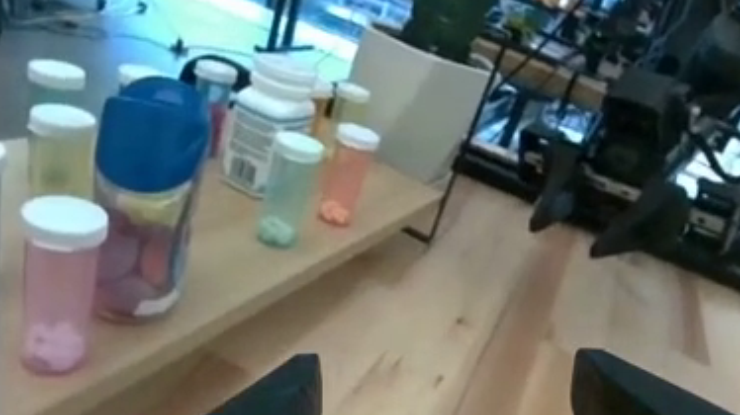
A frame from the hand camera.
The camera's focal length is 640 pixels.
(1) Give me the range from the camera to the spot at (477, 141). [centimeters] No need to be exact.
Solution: 83 centimeters
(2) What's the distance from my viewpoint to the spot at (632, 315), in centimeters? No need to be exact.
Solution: 54 centimeters
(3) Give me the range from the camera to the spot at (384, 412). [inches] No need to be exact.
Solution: 13 inches
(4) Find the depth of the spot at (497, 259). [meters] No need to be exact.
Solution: 0.56 meters
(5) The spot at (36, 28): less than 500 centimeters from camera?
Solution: Yes
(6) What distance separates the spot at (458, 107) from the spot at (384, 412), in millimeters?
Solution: 313 millimeters
